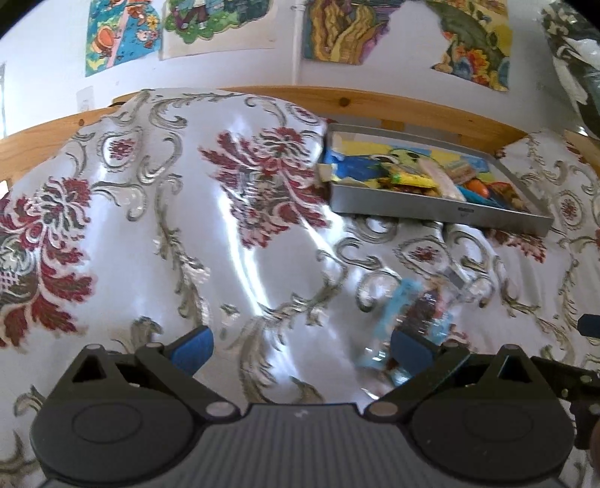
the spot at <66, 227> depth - 17.2 centimeters
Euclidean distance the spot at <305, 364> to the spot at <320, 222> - 15.9 centimeters
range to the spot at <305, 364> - 19.0 centimeters
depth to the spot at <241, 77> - 48.5 centimeters
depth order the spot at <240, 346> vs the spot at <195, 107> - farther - The spot at <195, 107>
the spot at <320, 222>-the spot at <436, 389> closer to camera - The spot at <436, 389>
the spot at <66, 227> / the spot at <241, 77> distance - 48.2 centimeters
